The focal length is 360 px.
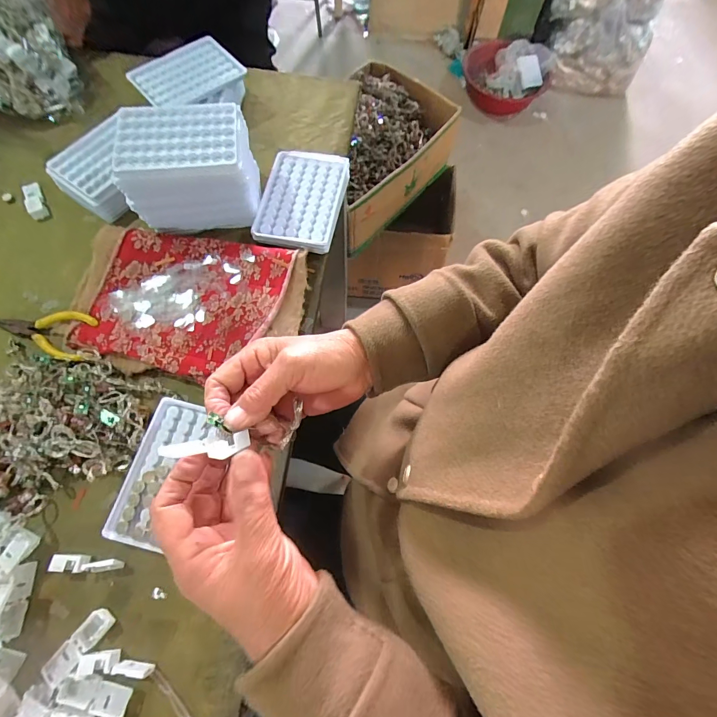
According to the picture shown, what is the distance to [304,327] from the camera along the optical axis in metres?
0.413

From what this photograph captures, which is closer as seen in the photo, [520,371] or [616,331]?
[616,331]

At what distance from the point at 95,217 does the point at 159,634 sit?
45.9cm

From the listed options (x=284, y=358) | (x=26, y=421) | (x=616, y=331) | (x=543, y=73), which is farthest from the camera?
(x=543, y=73)

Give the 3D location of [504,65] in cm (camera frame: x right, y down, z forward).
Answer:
(56.5, -113.2, 140.7)

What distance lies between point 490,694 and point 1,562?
386 millimetres

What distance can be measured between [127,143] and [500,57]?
1622mm

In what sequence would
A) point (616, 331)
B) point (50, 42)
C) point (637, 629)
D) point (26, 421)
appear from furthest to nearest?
1. point (50, 42)
2. point (26, 421)
3. point (616, 331)
4. point (637, 629)

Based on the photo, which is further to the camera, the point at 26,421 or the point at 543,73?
the point at 543,73

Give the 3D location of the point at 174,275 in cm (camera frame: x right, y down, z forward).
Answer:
(-20.9, -9.4, 41.3)

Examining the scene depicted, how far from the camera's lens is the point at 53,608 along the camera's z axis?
0.313m

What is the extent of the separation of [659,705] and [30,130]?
785 mm

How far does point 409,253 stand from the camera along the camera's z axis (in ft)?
3.181

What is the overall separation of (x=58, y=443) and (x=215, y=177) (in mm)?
289

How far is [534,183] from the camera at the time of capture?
1.494m

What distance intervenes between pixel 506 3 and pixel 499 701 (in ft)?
6.263

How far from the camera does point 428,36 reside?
5.262 ft

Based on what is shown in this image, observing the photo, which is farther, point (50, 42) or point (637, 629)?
point (50, 42)

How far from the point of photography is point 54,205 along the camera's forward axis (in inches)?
17.82

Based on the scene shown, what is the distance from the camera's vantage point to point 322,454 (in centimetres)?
60.9

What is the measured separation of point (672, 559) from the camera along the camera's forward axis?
0.390ft

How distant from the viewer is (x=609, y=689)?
0.458 ft

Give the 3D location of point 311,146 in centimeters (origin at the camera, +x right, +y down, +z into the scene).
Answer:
(-6.6, -29.5, 50.7)
